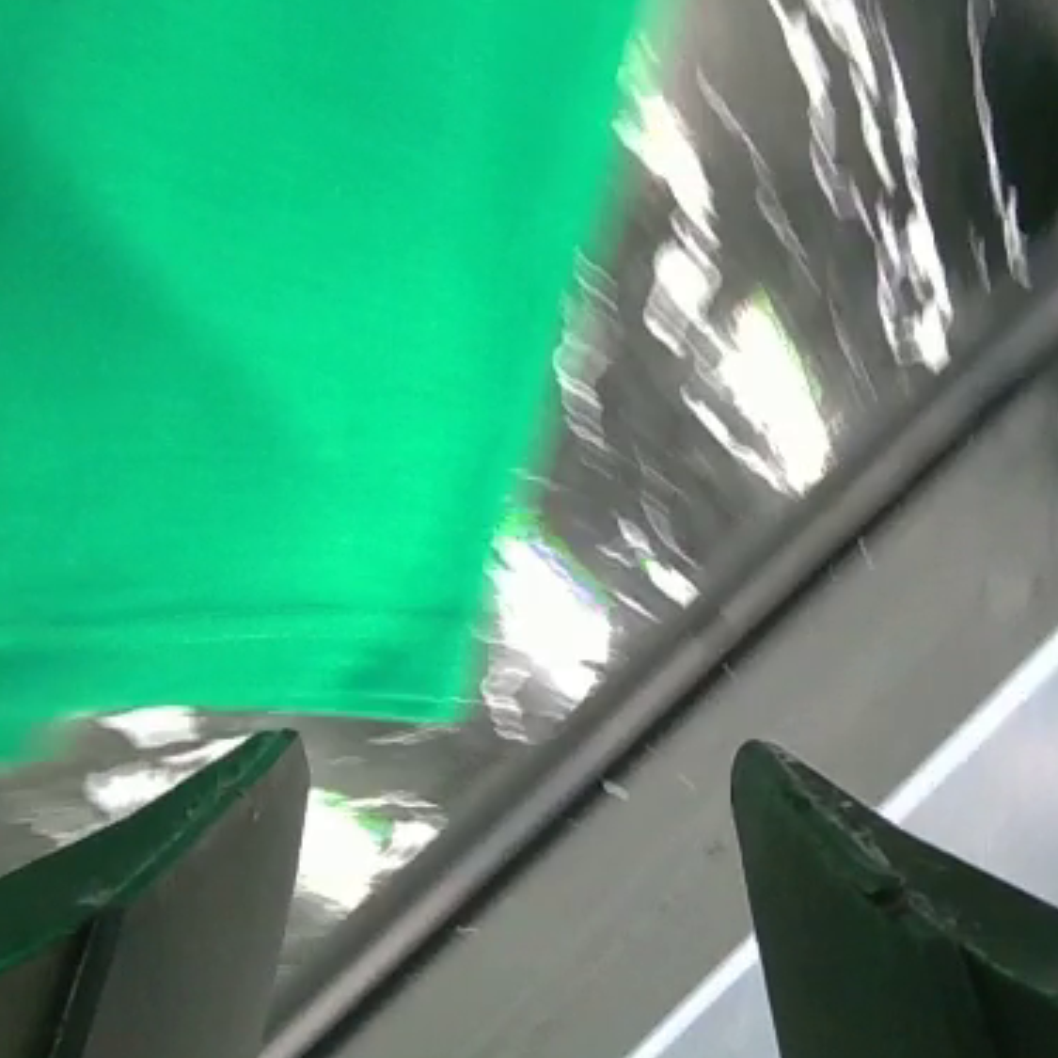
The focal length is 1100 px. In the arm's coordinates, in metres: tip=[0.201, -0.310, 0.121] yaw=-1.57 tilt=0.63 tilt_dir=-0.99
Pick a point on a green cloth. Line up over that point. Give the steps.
Green cloth: pixel (97, 277)
Spot straight below the gripper: (251, 476)
Error right in the picture ≈ -0.024 m
Error up in the picture ≈ 0.044 m
Picture right, in the arm's axes = (cos(yaw), sin(yaw)) = (cos(-1.57), sin(-1.57)) = (0.001, -1.000)
Picture up, in the arm's axes = (-sin(yaw), cos(yaw)) = (1.000, 0.001)
Move = error right × picture right + error up × picture up = -0.024 × (0.001, -1.000) + 0.044 × (1.000, 0.001) = (0.044, 0.024) m
Target = tip + move = (0.201, -0.310) + (0.044, 0.024) = (0.245, -0.286) m
Length of the move = √(0.044² + 0.024²) = 0.050 m
Already lined up (within 0.02 m)? 0.050 ≥ 0.02, so no
